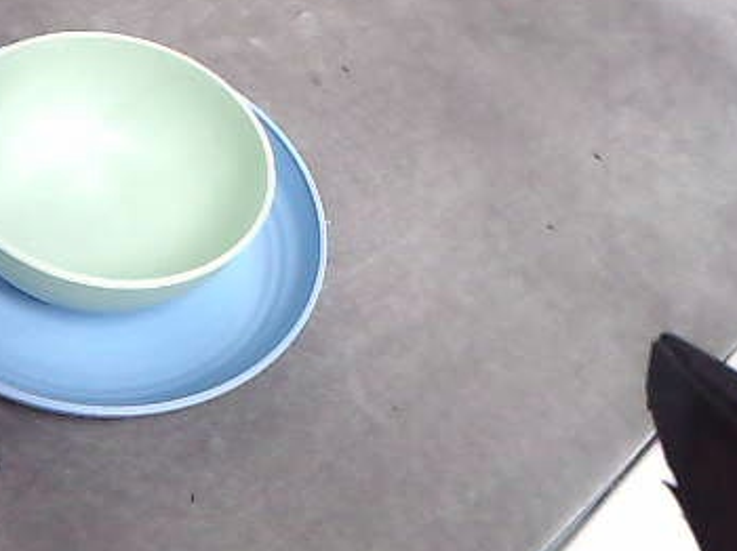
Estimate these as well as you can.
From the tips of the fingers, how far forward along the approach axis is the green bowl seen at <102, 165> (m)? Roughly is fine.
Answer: 0.31m
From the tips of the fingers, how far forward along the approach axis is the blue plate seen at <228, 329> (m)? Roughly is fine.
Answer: 0.25m
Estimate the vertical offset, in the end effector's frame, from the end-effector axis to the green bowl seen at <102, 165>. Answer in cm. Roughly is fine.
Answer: down by 10cm
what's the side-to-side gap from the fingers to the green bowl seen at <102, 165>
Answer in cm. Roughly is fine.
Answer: left by 10cm
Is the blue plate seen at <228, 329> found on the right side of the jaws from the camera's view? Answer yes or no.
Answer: no
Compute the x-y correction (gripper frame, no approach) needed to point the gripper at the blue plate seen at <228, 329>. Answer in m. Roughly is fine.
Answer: left by 0.03m, then down by 0.15m
